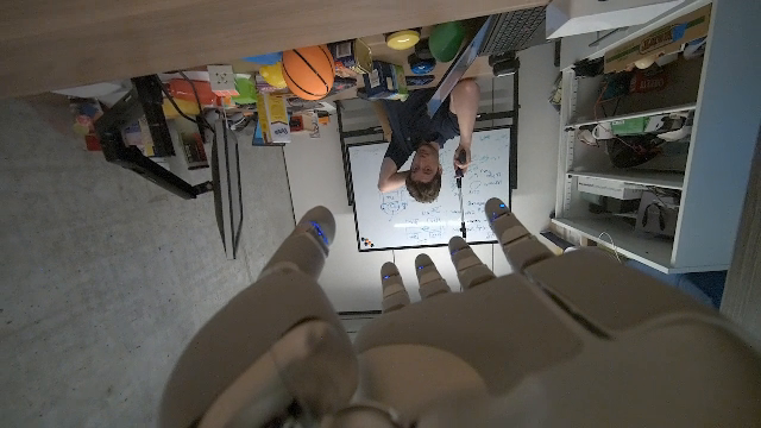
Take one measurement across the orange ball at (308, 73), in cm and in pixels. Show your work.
Physical span ≈ 10.9 cm
Edges: (283, 77), (335, 69)
Span in the image = √((335 - 283)² + (77 - 69)²) = 53 px
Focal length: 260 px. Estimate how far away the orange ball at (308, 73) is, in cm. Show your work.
Distance from the camera = focal length · physical span / span in the image = 260 · 10.9 / 53 = 53.5 cm
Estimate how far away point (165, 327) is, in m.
1.134
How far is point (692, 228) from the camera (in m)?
1.158
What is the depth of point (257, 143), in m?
1.537
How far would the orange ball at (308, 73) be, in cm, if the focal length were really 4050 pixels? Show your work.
Distance from the camera = focal length · physical span / span in the image = 4050 · 10.9 / 53 = 832.9 cm
